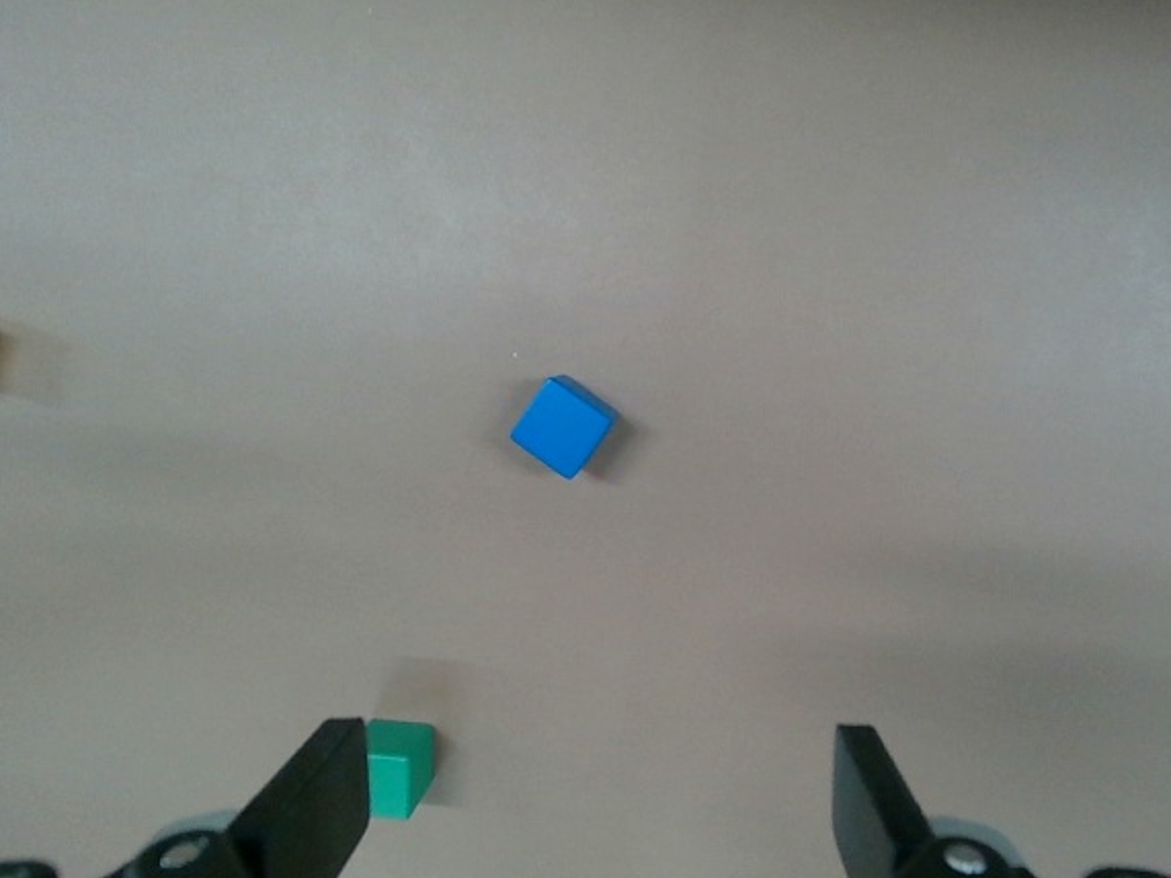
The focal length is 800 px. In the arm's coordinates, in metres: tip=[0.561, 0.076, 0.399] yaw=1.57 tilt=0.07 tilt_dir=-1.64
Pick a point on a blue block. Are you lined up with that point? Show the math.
Blue block: at (567, 419)
Where the gripper would land: (680, 475)
Gap right in the image ~ -0.072 m
Gap up in the image ~ 0.044 m
Image right, in the arm's axes = (cos(yaw), sin(yaw)) = (cos(1.57), sin(1.57)) = (0.001, 1.000)
Image up, in the arm's axes = (-sin(yaw), cos(yaw)) = (-1.000, 0.001)
Move = gap right * image right + gap up * image up = -0.072 * (0.001, 1.000) + 0.044 * (-1.000, 0.001) = (-0.044, -0.072) m
Target = tip + move = (0.561, 0.076) + (-0.044, -0.072) = (0.517, 0.004) m
Length of the move = sqrt((-0.044)**2 + (-0.072)**2) = 0.084 m
Lined up (within 0.02 m)? 0.084 >= 0.02, so no
